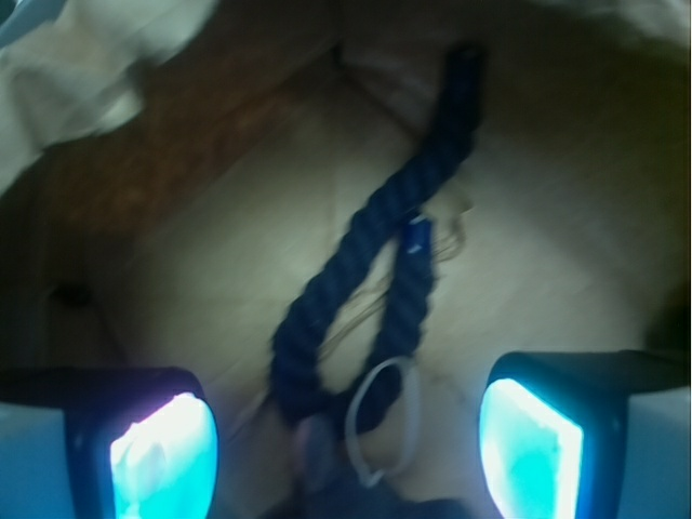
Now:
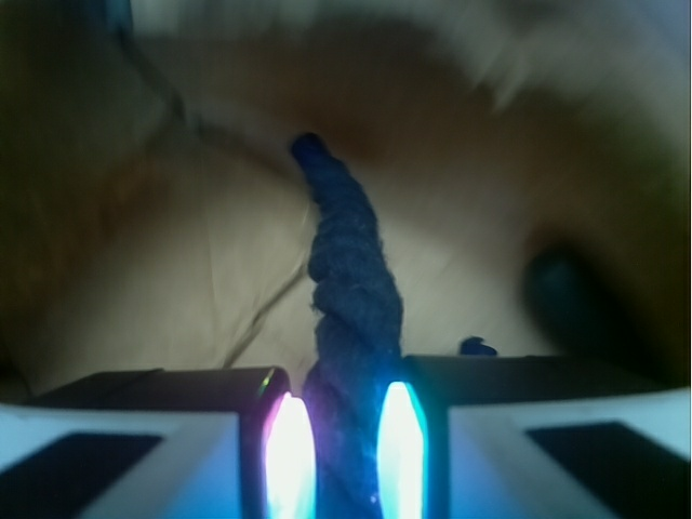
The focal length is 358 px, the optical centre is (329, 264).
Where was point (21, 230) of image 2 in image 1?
[133, 142]
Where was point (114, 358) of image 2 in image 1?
[210, 301]
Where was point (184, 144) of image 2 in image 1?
[318, 81]
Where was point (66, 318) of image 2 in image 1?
[159, 248]
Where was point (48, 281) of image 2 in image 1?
[146, 204]
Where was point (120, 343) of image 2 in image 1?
[219, 286]
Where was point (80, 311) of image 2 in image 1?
[176, 244]
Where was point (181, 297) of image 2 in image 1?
[294, 252]
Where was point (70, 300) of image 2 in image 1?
[167, 229]
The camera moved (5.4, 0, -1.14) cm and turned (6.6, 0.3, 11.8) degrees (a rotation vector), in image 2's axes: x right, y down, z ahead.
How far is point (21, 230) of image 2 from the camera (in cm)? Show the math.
Same point in image 1: (133, 142)
Lens distortion: too large to triangulate
Depth ≈ 14.7 cm
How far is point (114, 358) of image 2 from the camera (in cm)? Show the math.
Same point in image 1: (210, 301)
Lens distortion: too large to triangulate
Depth ≈ 16.0 cm
